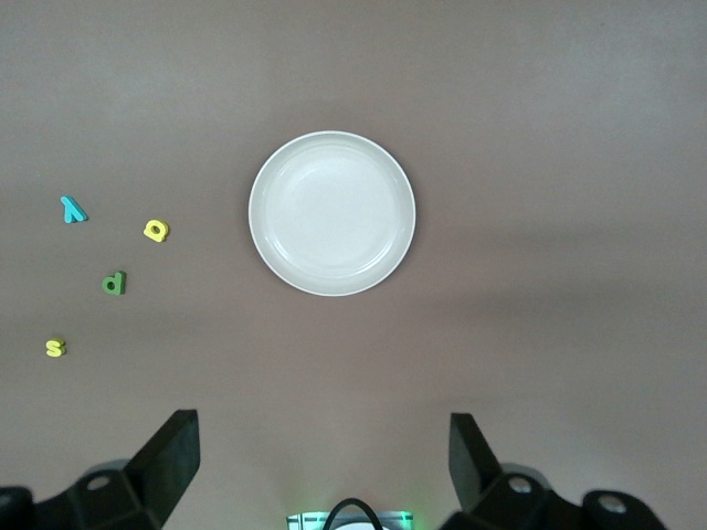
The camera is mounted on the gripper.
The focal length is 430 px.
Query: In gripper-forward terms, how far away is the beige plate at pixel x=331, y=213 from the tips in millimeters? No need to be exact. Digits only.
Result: 377
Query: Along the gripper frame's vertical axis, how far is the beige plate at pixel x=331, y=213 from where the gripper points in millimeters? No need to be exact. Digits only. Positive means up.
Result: 82
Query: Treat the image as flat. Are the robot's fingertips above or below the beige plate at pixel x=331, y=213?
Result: below
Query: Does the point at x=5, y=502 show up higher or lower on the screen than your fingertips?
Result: lower
